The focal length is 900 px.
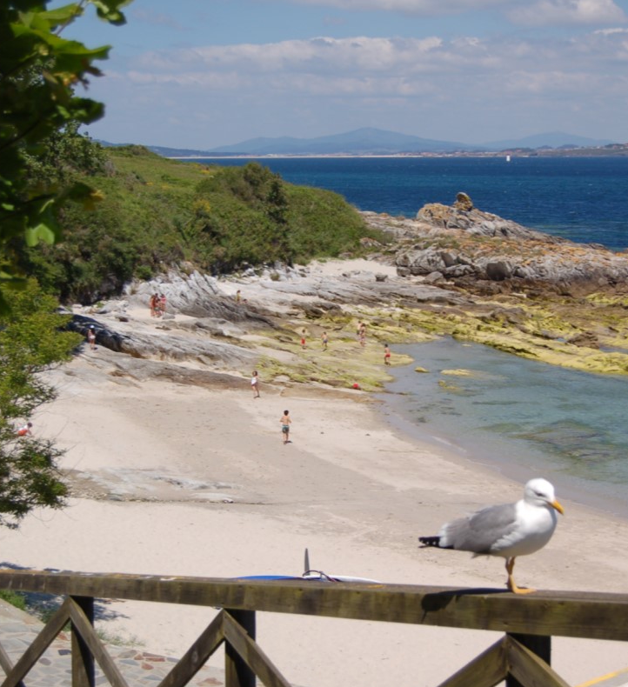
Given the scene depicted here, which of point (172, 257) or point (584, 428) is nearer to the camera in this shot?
point (584, 428)

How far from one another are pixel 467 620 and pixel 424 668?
29.8 feet

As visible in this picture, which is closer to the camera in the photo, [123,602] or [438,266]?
[123,602]

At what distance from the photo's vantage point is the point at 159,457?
21888 millimetres

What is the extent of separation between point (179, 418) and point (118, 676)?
22350 mm

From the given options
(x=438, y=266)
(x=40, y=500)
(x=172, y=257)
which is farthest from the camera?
(x=438, y=266)

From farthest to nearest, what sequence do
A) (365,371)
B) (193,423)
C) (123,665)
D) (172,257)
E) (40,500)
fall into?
(172,257), (365,371), (193,423), (40,500), (123,665)

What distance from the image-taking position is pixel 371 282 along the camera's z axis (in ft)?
165

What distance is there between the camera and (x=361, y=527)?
17.9 metres

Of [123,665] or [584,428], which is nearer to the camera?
[123,665]

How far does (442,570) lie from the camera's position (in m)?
15.6

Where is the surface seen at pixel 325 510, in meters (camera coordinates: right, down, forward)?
(0.25, 3.51, 18.99)

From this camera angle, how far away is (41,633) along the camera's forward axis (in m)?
3.70

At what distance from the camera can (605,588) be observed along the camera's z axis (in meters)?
15.3

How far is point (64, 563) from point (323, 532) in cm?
516

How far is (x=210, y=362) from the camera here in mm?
31360

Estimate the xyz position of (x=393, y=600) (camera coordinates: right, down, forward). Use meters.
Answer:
(0.24, 0.78, 2.74)

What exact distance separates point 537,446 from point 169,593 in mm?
23103

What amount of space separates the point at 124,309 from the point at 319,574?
86.5 feet

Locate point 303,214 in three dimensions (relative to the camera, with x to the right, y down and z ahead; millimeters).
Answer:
(-704, -9076, 63537)

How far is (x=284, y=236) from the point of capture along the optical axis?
52.2 meters

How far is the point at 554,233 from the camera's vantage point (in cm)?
8012

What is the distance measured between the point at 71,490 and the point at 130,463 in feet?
9.35
